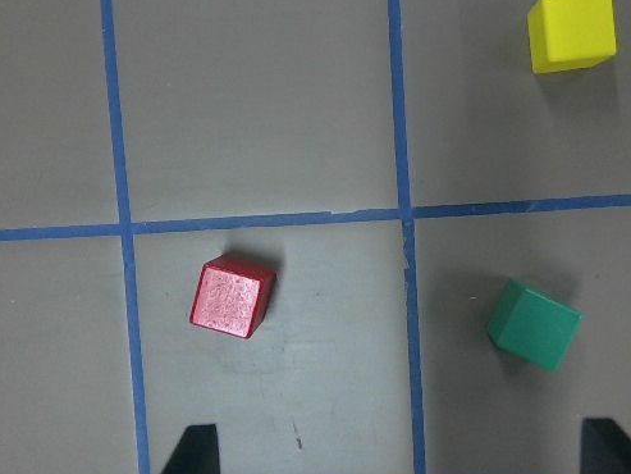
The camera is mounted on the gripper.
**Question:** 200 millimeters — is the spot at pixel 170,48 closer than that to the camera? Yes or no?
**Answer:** no

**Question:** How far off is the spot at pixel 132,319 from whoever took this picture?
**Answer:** about 527 millimeters

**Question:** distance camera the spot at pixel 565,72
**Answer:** about 468 millimeters

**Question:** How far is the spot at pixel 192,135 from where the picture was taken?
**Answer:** about 506 millimeters

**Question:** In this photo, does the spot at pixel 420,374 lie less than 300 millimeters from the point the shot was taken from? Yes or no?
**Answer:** no

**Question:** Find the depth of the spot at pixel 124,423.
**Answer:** about 536 millimeters

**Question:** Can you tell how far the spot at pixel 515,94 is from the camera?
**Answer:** about 474 millimeters

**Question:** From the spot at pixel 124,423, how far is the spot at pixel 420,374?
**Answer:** about 262 millimeters

